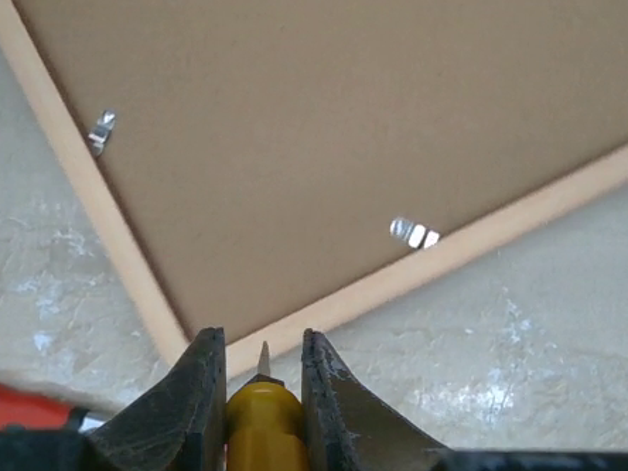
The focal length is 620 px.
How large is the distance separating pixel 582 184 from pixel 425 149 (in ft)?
0.234

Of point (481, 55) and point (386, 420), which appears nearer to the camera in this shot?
point (386, 420)

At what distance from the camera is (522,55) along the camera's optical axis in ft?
0.913

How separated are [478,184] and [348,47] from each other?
0.085 metres

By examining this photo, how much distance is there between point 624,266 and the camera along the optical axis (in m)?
0.291

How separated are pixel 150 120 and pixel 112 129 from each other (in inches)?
0.73

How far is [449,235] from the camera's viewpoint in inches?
11.08

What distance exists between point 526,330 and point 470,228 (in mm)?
57

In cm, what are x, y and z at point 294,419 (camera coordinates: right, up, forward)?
(-0.4, -3.4, 11.2)

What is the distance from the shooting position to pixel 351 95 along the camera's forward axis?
278mm

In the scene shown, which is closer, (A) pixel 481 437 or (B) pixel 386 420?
(B) pixel 386 420

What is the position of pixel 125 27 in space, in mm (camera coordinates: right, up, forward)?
(-86, 95, 275)

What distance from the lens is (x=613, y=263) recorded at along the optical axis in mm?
290

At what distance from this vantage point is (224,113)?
0.911ft

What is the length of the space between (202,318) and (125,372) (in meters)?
0.049

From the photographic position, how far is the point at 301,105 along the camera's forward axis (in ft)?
0.911

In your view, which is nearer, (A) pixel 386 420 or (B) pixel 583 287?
(A) pixel 386 420

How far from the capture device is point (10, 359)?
0.290m

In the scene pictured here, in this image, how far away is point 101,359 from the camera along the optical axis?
0.291m

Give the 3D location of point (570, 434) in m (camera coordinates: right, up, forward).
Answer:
(0.121, -0.094, 0.295)

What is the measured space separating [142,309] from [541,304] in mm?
187
